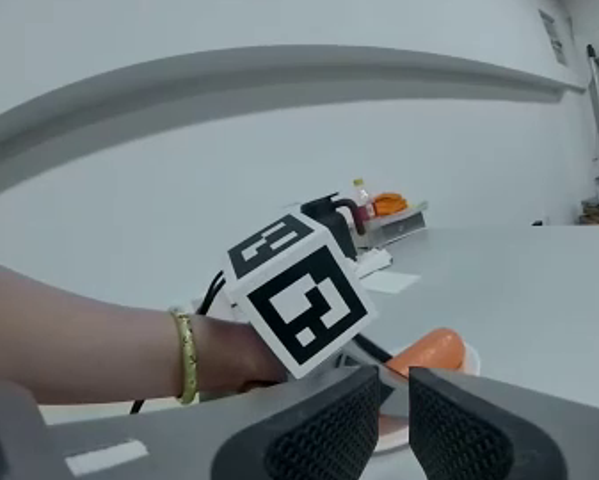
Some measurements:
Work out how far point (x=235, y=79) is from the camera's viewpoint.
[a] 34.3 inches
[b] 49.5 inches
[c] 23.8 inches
[a]
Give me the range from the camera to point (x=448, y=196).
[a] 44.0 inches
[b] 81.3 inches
[a]
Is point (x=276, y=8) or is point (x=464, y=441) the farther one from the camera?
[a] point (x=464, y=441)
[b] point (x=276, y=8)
[b]
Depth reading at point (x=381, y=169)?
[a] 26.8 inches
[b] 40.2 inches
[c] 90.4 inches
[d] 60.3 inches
[b]
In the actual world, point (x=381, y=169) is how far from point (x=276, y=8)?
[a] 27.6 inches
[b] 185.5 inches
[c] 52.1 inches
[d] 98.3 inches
[a]
